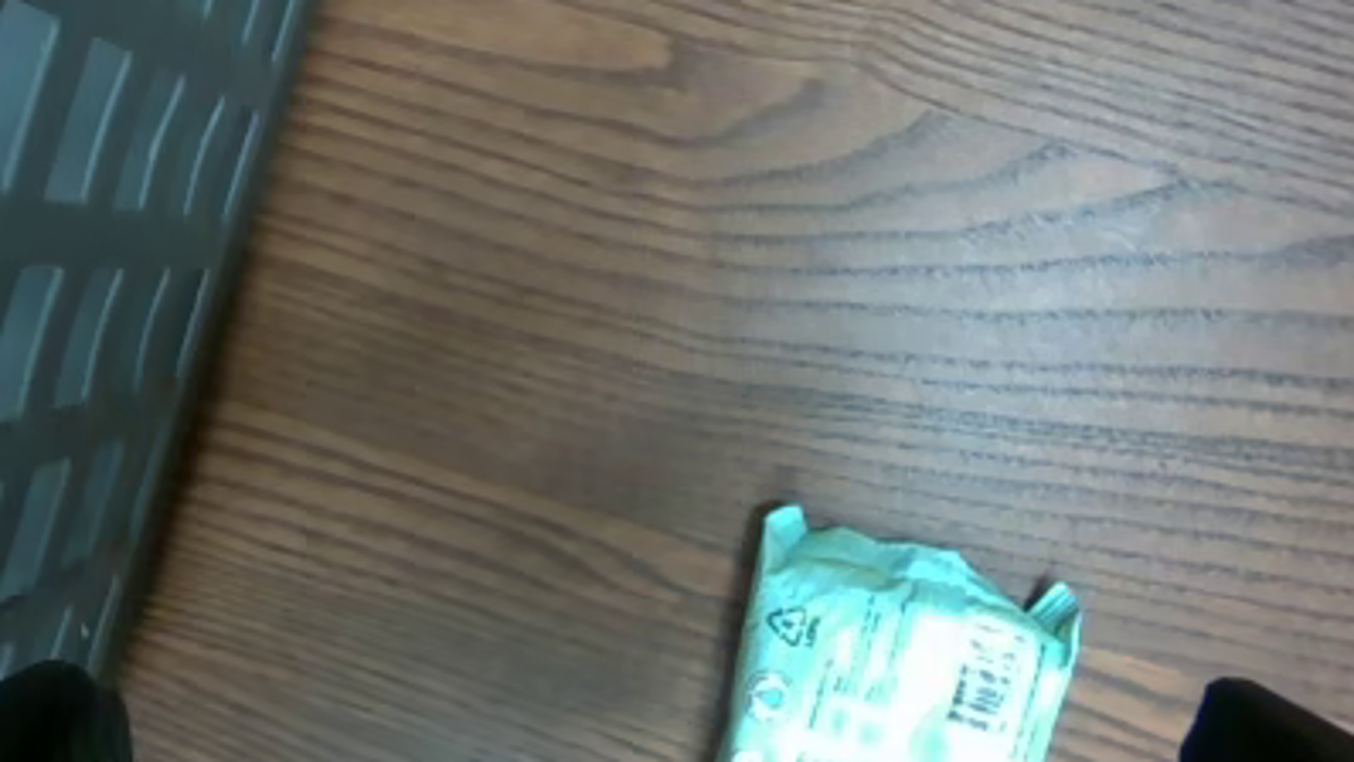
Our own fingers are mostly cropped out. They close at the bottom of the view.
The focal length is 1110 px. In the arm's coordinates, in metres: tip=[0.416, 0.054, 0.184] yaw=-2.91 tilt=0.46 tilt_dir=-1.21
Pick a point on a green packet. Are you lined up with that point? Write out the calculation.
Green packet: at (899, 671)
Spot straight below the gripper: (680, 471)
Gap right in the image ≈ 0.053 m
Gap up in the image ≈ -0.043 m
Image right, in the arm's axes = (cos(yaw), sin(yaw)) = (cos(-2.91), sin(-2.91)) = (-0.973, -0.230)
Image up, in the arm's axes = (-sin(yaw), cos(yaw)) = (0.230, -0.973)
Move = gap right × image right + gap up × image up = 0.053 × (-0.973, -0.230) + (-0.043) × (0.230, -0.973) = (-0.061, 0.030) m
Goal = tip + move = (0.416, 0.054) + (-0.061, 0.030) = (0.355, 0.084) m
Length of the move = √((-0.061)² + 0.030²) = 0.068 m
Lined up (within 0.02 m)? 0.068 ≥ 0.02, so no
